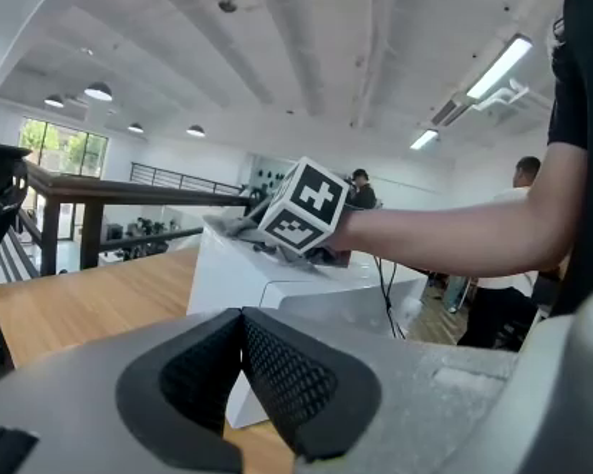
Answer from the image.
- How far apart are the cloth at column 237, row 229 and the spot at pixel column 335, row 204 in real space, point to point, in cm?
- 19.0cm
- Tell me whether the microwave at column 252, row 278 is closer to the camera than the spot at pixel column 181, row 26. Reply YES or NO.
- YES
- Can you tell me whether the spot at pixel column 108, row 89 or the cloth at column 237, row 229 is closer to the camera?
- The cloth at column 237, row 229
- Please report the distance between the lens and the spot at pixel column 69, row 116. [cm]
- 316.1cm
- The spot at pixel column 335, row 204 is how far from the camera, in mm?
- 243mm
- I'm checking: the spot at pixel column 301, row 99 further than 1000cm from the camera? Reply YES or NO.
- NO
